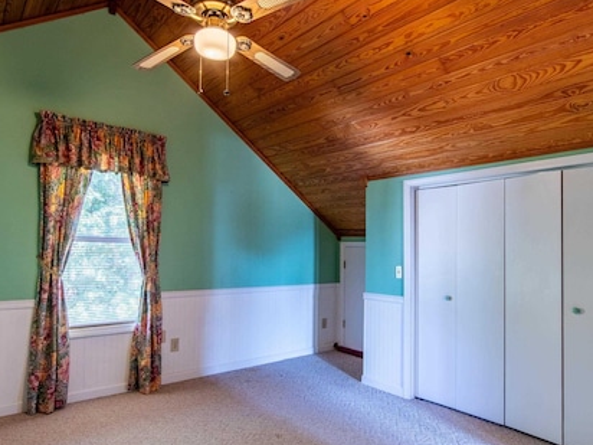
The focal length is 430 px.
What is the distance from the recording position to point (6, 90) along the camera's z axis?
326 centimetres

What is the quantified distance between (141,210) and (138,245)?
305mm

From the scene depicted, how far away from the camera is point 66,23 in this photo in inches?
140

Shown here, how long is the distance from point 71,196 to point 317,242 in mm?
2788

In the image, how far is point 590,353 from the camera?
2695 millimetres

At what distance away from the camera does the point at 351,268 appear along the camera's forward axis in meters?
5.37

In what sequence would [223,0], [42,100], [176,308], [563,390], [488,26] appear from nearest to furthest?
1. [223,0]
2. [488,26]
3. [563,390]
4. [42,100]
5. [176,308]

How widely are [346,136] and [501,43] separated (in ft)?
4.98

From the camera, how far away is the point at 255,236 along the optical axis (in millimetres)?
4692

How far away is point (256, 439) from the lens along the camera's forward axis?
9.26 feet

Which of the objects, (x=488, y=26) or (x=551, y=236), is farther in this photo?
(x=551, y=236)

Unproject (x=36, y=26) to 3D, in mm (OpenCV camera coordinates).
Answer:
(-2023, -1519, 3404)

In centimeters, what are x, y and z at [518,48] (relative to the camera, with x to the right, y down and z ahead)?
(118, -92, 229)

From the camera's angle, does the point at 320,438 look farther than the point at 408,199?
No

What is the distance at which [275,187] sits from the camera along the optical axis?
4858 millimetres

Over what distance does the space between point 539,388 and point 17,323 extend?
12.6ft

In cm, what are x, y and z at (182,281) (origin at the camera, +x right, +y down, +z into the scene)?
(-111, 58, 412)

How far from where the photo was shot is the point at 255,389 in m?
3.84

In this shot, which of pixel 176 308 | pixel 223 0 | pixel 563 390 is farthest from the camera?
pixel 176 308

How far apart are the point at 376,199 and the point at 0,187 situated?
3.09 metres

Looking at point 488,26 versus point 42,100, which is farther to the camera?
point 42,100

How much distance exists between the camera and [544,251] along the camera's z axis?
294 cm

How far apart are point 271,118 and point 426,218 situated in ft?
5.48
